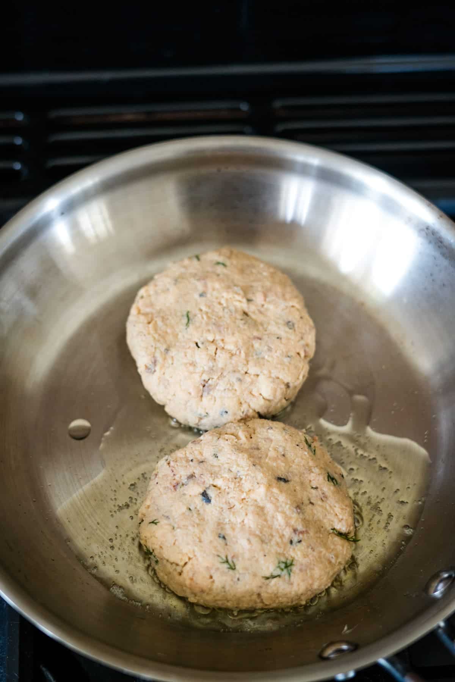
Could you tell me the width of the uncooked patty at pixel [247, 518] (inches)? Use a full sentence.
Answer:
The breadth of the uncooked patty at pixel [247, 518] is about 4.1 in.
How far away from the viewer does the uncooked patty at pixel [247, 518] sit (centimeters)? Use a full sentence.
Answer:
The distance between the lens and the uncooked patty at pixel [247, 518] is 49.7 cm.
